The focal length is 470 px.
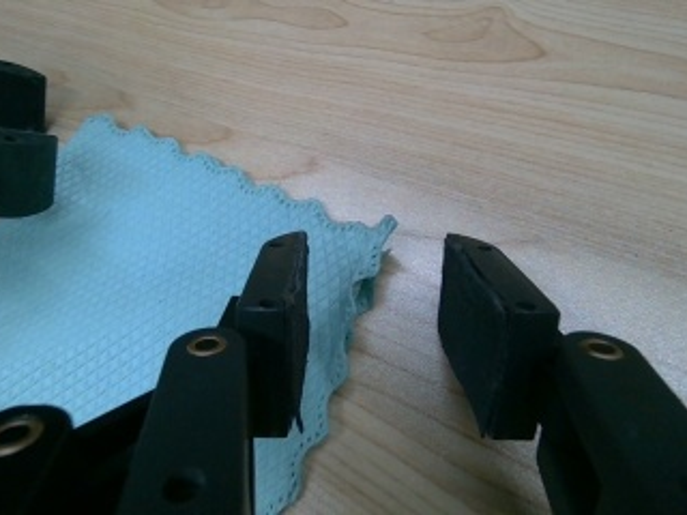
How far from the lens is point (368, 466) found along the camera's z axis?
0.101 meters

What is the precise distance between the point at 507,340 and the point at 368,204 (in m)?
0.069

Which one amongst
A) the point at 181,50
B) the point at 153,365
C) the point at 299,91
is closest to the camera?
the point at 153,365

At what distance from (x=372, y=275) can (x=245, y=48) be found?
0.348 ft

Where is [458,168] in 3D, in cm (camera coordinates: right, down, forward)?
(3.2, -2.5, 13.0)

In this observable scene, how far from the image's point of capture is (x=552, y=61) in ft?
0.460

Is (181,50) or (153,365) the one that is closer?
(153,365)

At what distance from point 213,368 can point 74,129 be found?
0.481 feet

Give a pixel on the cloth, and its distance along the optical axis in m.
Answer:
(97, 280), 0.136 m

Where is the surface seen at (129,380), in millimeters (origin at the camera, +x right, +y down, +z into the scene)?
(-49, 28, 106)

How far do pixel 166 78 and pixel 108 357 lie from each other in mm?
104

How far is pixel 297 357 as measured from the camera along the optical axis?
0.077 metres

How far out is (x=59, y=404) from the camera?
0.360ft

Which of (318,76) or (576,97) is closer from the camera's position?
(576,97)

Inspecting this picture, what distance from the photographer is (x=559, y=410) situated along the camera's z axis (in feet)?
0.217

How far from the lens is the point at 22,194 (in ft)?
0.412

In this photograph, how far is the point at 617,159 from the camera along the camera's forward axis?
0.122 meters

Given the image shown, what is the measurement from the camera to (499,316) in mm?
71
